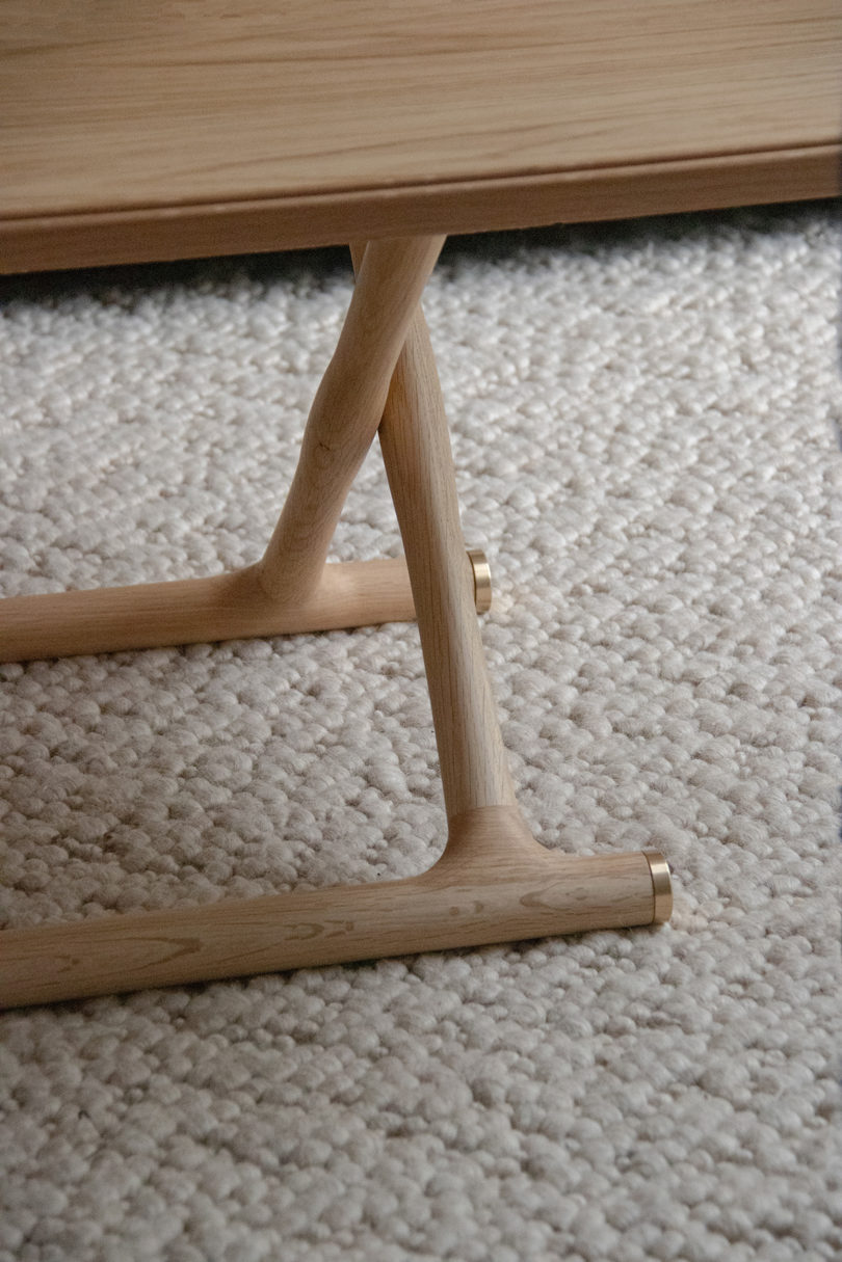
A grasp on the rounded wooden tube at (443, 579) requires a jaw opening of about 1.3 inches.
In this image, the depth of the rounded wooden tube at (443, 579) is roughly 44.8 inches.
